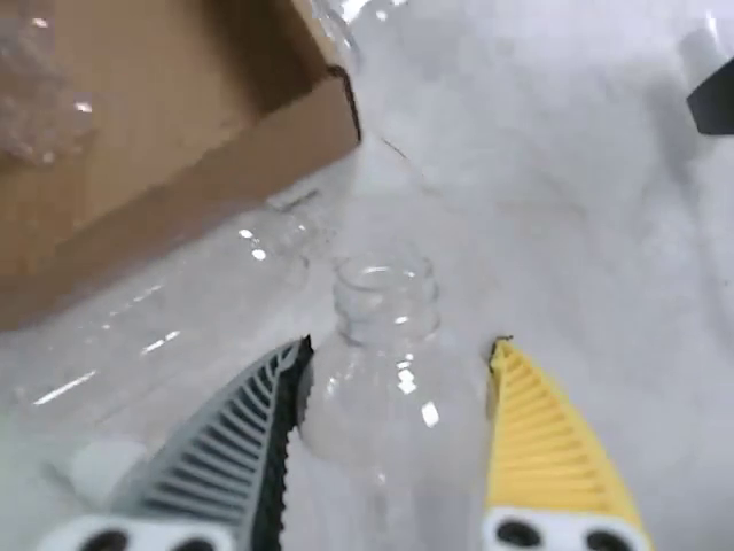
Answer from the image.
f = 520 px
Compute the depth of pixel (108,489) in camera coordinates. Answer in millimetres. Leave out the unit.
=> 193
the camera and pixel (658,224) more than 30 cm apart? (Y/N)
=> N
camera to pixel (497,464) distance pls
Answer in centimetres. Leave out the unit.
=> 9.0
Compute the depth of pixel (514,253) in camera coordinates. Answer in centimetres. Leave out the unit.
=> 19.0
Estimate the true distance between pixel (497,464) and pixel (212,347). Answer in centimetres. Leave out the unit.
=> 13.5
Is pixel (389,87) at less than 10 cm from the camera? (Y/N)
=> N
